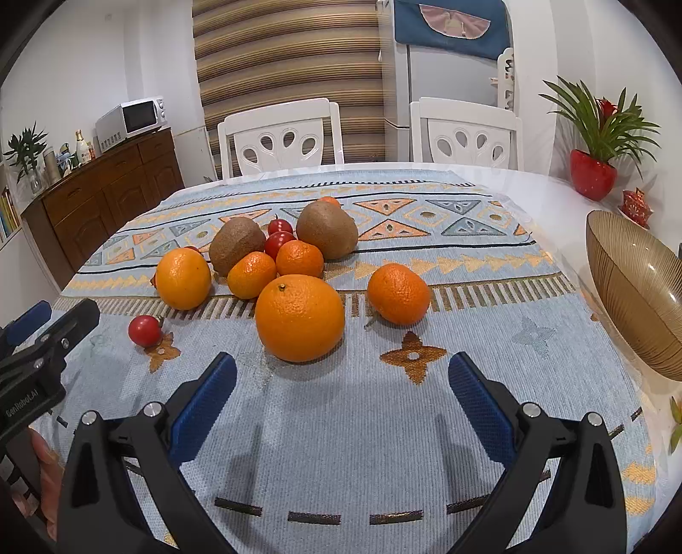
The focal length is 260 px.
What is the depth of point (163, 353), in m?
0.176
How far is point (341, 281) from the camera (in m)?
0.230
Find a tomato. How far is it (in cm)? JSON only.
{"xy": [145, 331], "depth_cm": 17.0}
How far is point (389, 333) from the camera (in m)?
0.183
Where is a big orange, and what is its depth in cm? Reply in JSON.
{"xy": [299, 312], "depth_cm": 14.4}
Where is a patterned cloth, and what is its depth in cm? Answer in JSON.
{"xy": [316, 454], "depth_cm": 11.9}
